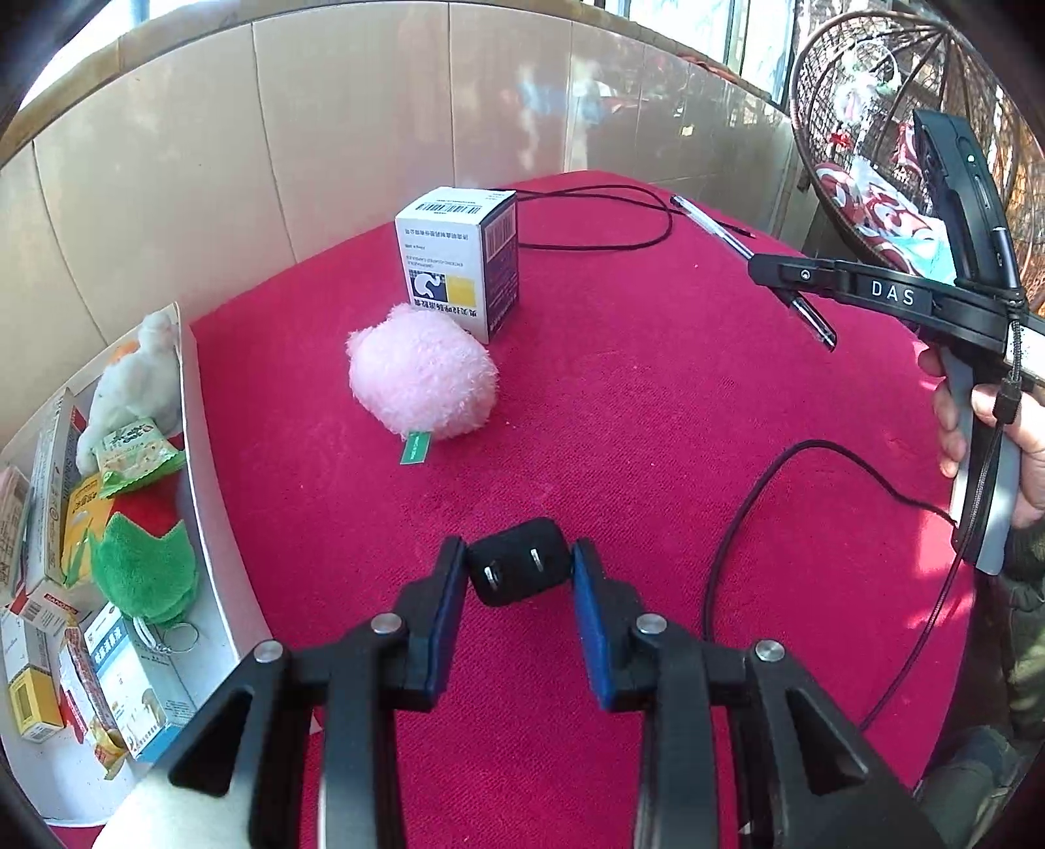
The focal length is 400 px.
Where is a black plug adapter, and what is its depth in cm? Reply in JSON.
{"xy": [520, 569], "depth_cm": 11.1}
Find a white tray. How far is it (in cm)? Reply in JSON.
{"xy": [203, 471], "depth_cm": 14.6}
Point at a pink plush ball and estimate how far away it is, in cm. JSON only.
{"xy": [422, 376], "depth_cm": 16.3}
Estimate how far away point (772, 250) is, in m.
0.357
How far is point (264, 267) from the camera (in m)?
0.287
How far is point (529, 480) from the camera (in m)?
0.179
